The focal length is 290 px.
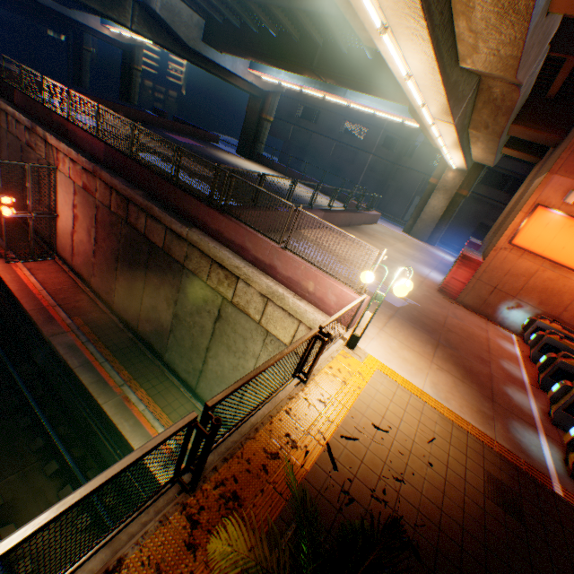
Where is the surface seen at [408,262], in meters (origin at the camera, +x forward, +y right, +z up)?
(16.61, 7.03, 1.43)

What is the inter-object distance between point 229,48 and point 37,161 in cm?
1528

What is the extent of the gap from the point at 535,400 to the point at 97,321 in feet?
53.2

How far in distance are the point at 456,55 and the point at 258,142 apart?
2890cm

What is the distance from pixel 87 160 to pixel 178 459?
44.1 ft

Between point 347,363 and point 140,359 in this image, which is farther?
point 140,359

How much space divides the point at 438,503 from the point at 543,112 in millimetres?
16651

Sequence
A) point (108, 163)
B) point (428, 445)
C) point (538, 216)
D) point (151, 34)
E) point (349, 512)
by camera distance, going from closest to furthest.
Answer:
point (349, 512)
point (428, 445)
point (538, 216)
point (108, 163)
point (151, 34)

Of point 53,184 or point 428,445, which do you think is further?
point 53,184

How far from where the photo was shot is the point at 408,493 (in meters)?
4.05

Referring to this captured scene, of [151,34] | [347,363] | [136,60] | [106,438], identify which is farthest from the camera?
[136,60]

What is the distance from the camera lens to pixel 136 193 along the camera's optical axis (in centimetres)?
1052

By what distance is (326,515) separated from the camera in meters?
3.43

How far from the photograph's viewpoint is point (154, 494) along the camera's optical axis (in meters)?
3.02

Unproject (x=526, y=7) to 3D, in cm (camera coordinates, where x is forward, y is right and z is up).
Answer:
(483, 404, 470)

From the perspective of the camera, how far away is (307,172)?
4203 cm

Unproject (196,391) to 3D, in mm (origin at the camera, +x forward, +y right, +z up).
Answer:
(11281, -3543, -4107)

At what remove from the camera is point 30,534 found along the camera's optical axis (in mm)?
1694

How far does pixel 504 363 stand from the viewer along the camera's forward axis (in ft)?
29.7

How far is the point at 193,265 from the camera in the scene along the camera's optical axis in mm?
9820

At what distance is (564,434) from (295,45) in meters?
22.6

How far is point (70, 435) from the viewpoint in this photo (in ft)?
32.4

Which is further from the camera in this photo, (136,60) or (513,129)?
(136,60)
